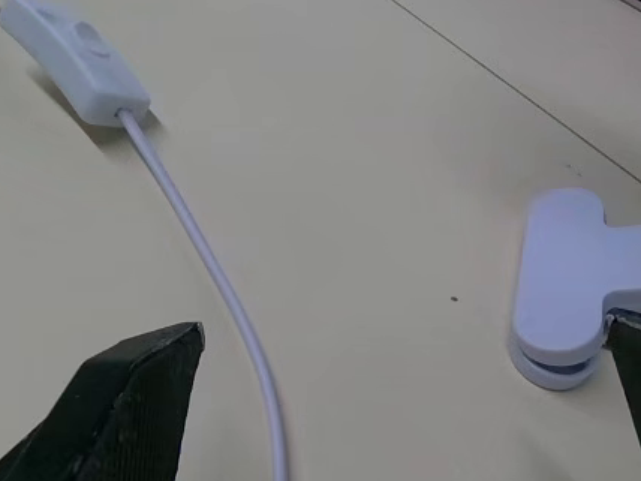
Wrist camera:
Prompt: I'm checking: the point at (638,358) further than 21 centimeters from the camera?
Response: no

Prompt: I'd like the distance from the camera to the switch near (78,60).
Response: Its depth is about 23.4 centimeters.

Prompt: Distance of the point at (524,81) from the lens?
Response: I'd say 32.3 centimeters.

Prompt: What's the depth of the point at (178,177) in this frame?
Response: 23.7 centimeters, roughly.

Prompt: Work out how far the point at (435,310) is from the camera's viewpoint.
Response: 20.3 centimeters or so.

Prompt: From the camera's point of view, is the point at (559,158) or the point at (288,463) farther away?
Response: The point at (559,158).

Prompt: Estimate the camera's range to the point at (502,303).
Response: It's about 20.8 centimeters away.

